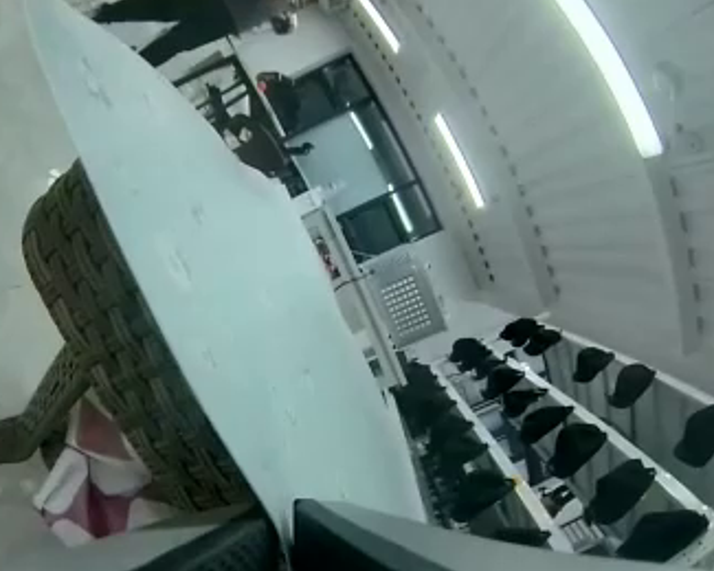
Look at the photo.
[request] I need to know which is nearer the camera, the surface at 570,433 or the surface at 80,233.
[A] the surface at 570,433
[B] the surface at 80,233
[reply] [B] the surface at 80,233
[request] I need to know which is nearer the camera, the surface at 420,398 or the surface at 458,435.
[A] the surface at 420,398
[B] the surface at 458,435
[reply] [B] the surface at 458,435
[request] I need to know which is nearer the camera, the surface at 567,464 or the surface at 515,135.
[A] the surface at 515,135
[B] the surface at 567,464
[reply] [B] the surface at 567,464
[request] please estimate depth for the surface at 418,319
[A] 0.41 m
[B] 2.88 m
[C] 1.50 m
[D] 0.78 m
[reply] [C] 1.50 m
